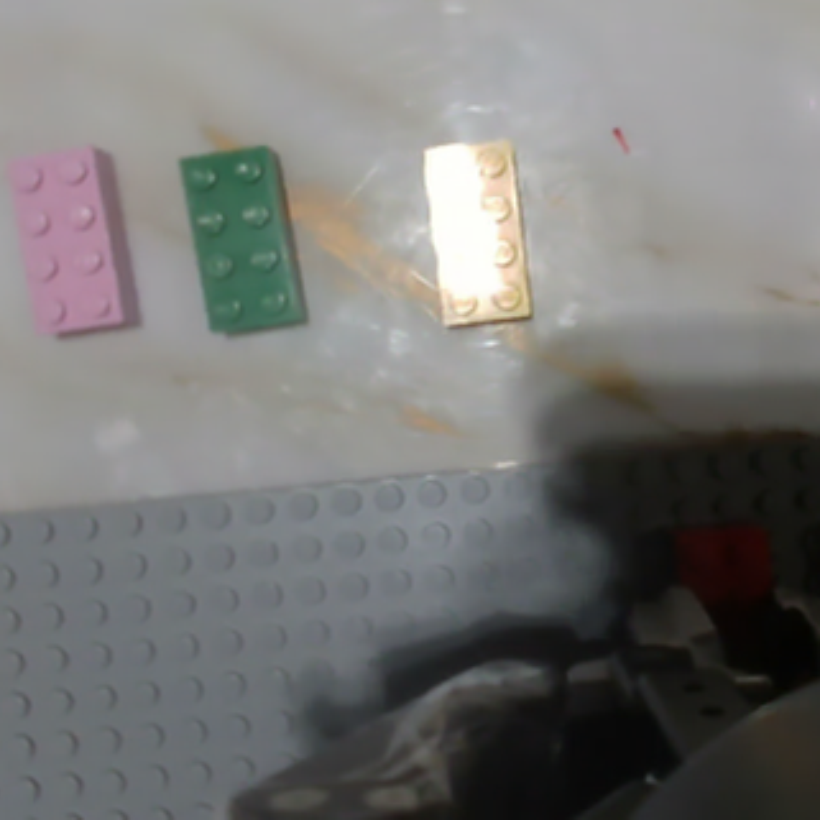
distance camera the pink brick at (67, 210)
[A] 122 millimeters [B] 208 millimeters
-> B
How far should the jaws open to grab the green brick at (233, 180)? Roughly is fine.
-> 17 millimeters.
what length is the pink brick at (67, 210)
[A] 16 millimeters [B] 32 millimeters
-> B
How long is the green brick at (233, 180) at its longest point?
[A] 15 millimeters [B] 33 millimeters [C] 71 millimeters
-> B
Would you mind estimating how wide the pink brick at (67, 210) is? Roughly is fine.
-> 17 millimeters.
